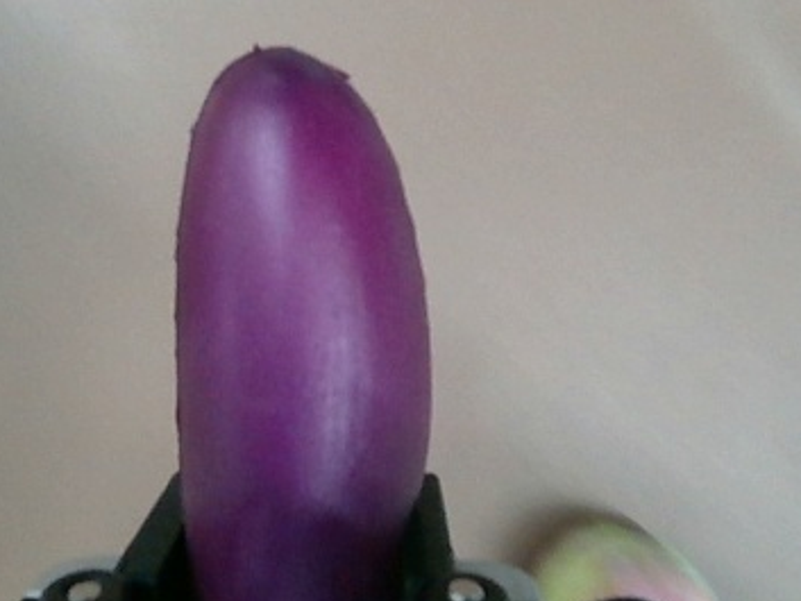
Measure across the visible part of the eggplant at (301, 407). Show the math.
Physical size ≈ 3.6 cm
Edges: (177, 401), (428, 415)
Apparent size = √((428 − 177)² + (415 − 401)²) = 251 px
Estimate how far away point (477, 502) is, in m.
0.42
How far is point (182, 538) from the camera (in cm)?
13.7
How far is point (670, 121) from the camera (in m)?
0.42
